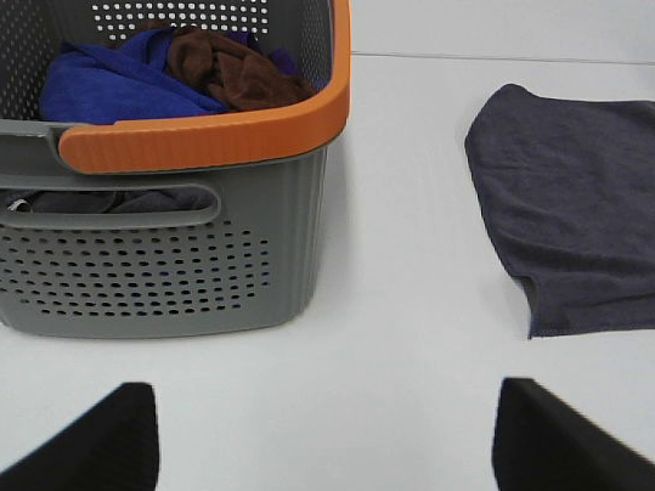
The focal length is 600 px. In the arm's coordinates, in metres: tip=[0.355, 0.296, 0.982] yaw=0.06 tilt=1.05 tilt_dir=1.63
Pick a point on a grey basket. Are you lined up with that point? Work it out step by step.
Grey basket: pixel (151, 261)
Where the gripper would land if lowered straight down: below the image
Error right in the image ≈ -0.099 m
Error up in the image ≈ 0.175 m
Image right, in the arm's axes = (cos(yaw), sin(yaw)) = (cos(0.06), sin(0.06)) = (0.998, 0.060)
Image up, in the arm's axes = (-sin(yaw), cos(yaw)) = (-0.060, 0.998)
Move = error right × image right + error up × image up = -0.099 × (0.998, 0.060) + 0.175 × (-0.060, 0.998) = (-0.109, 0.169) m
Target = tip + move = (0.355, 0.296) + (-0.109, 0.169) = (0.246, 0.465) m
Length of the move = √((-0.109)² + 0.169²) = 0.201 m
Lined up (within 0.02 m)? 0.201 ≥ 0.02, so no
